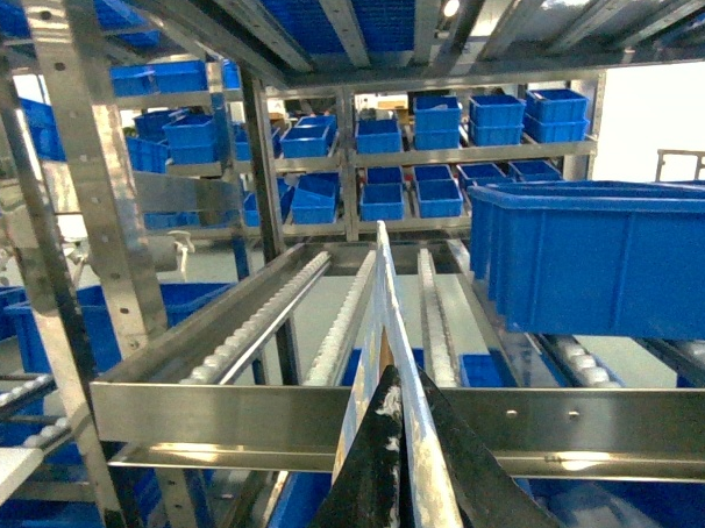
From the camera's viewpoint, the farther of the spot at [585, 271] and the spot at [159, 312] is the spot at [159, 312].
Seen from the camera, the spot at [142, 308] lies at a depth of 25 inches.
Out of the spot at [656, 286] and the spot at [220, 158], closest to the camera is the spot at [656, 286].
The Euclidean distance from the spot at [292, 291] to the spot at [142, 308] measures 15 inches.
